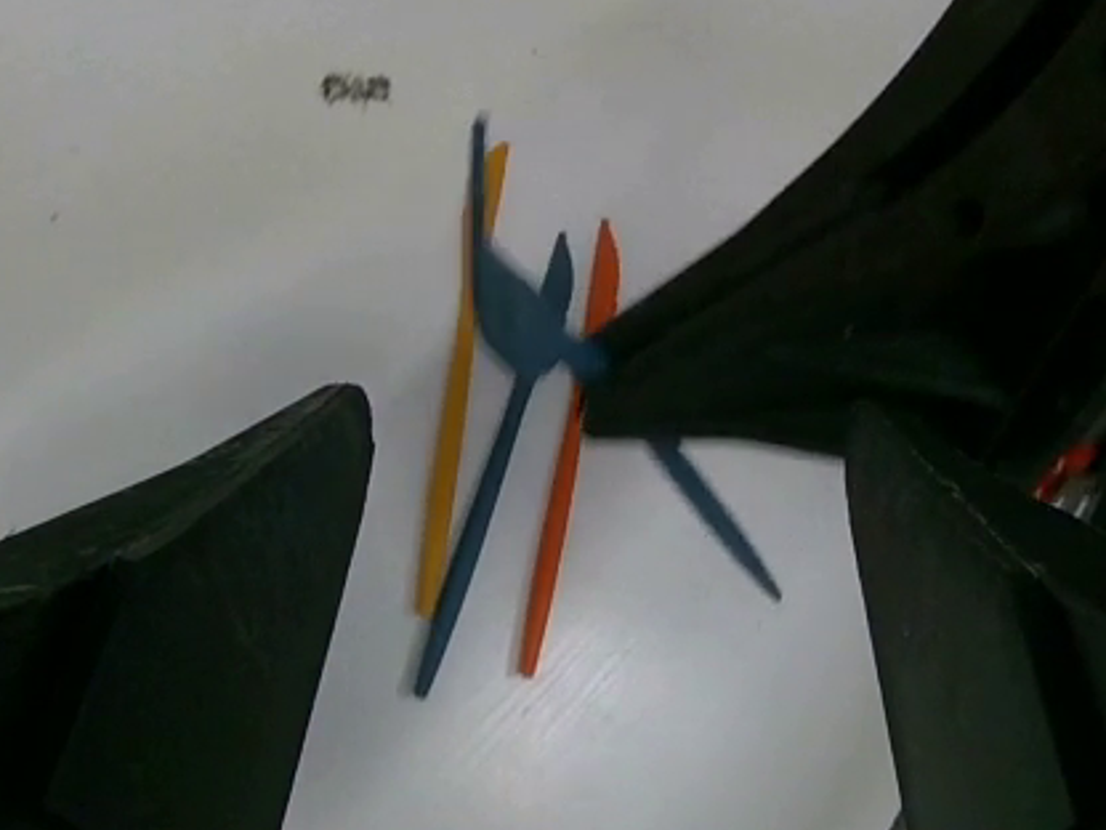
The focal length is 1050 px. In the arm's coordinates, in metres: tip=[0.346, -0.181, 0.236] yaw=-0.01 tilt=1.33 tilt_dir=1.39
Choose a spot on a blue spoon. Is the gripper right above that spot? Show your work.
Blue spoon: pixel (533, 355)
Where the gripper would land: (207, 577)
Offset right in the picture: about 0.011 m
Offset up in the picture: about 0.022 m
Picture right, in the arm's axes = (cos(yaw), sin(yaw)) = (cos(-0.01), sin(-0.01)) = (1.000, -0.010)
Picture up, in the arm's axes = (-sin(yaw), cos(yaw)) = (0.010, 1.000)
Move = offset right * picture right + offset up * picture up = 0.011 * (1.000, -0.010) + 0.022 * (0.010, 1.000) = (0.011, 0.022) m
Goal = tip + move = (0.346, -0.181) + (0.011, 0.022) = (0.357, -0.159) m
Distance to move = sqrt(0.011^2 + 0.022^2) = 0.025 m
Lined up (within 0.02 m)? 0.025 >= 0.02, so no
